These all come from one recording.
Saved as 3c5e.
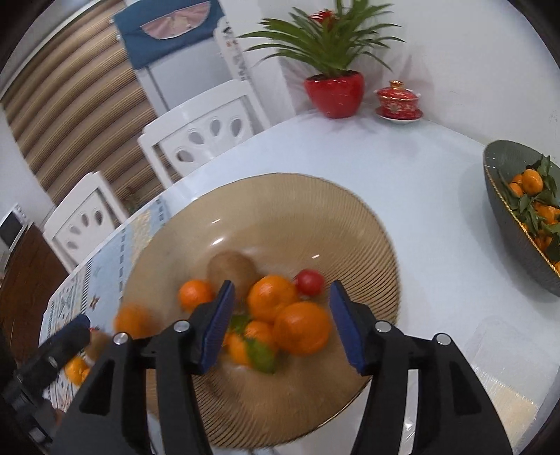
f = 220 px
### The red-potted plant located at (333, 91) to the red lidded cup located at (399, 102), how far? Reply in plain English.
Estimated: 6.1 in.

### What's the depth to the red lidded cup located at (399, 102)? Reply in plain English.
Approximately 13.6 in.

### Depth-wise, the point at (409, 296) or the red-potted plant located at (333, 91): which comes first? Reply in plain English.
The point at (409, 296) is closest.

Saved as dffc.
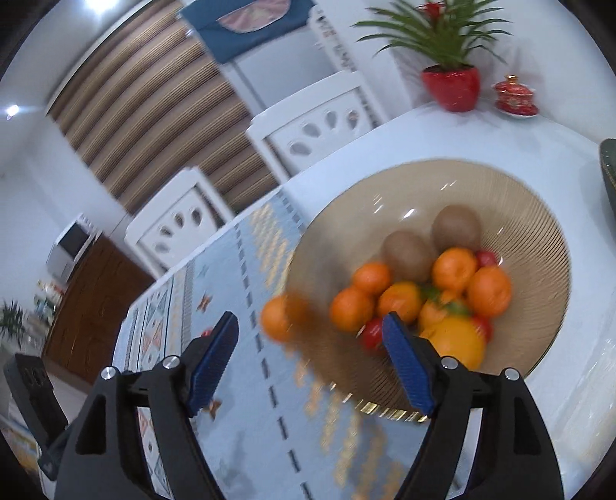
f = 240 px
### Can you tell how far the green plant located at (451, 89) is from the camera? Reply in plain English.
Somewhere near 14.4 in.

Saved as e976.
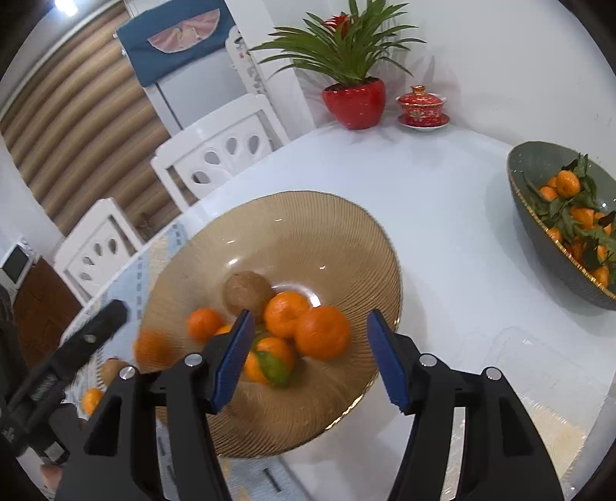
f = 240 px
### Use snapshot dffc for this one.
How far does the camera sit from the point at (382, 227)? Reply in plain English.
The point at (382, 227) sits about 11.0 in away.

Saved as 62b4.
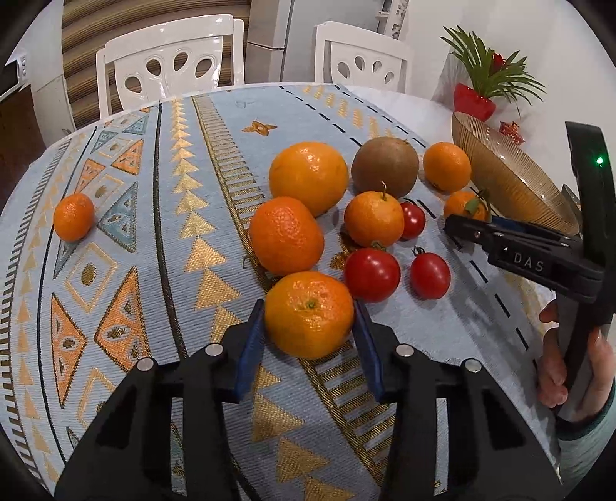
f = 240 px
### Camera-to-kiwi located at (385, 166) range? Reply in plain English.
Estimated at 6.7 in.

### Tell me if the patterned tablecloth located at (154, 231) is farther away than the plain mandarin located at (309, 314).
Yes.

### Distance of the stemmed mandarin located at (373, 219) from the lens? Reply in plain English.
About 5.7 in.

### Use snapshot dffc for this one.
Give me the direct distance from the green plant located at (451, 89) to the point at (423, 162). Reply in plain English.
About 13.4 in, straight-line.

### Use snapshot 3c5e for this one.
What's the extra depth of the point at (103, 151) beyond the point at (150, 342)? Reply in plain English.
Roughly 42.7 in.

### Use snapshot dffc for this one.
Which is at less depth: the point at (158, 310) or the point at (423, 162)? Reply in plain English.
It's the point at (423, 162).

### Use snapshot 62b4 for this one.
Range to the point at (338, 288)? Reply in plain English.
The point at (338, 288) sits about 4.2 in away.

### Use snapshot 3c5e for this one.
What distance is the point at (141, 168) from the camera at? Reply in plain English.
Around 55.2 in.

